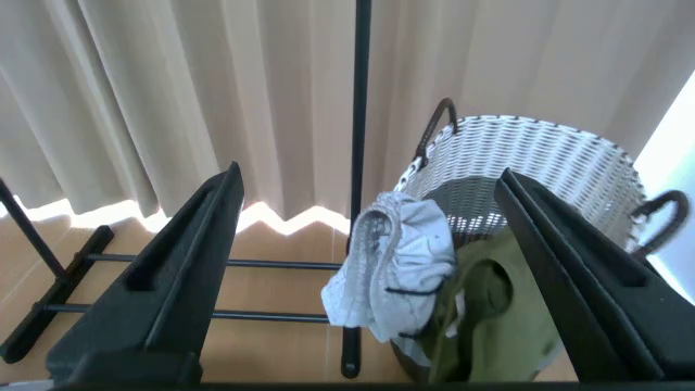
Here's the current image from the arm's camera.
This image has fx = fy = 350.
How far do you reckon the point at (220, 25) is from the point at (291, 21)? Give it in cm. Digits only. 14.4
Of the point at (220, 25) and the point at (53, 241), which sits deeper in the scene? point at (53, 241)
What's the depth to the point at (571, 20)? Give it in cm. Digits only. 79.7
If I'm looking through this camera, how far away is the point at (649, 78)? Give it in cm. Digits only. 81.0
